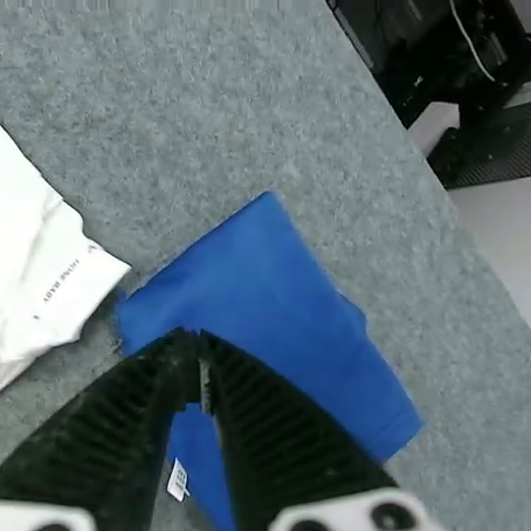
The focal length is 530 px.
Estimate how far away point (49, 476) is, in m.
0.086
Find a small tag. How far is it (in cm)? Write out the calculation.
Location: (177, 480)
Edge pixels: (174, 459), (179, 500)
Span in pixels = √((179 − 174)² + (500 − 459)²) = 41 px
Real span ≈ 2.2 cm
Distance from the camera = focal length × real span ÷ span in pixels = 530 × 2.2 ÷ 41 = 28.4 cm
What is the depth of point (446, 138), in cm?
119.6
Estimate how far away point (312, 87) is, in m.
0.385
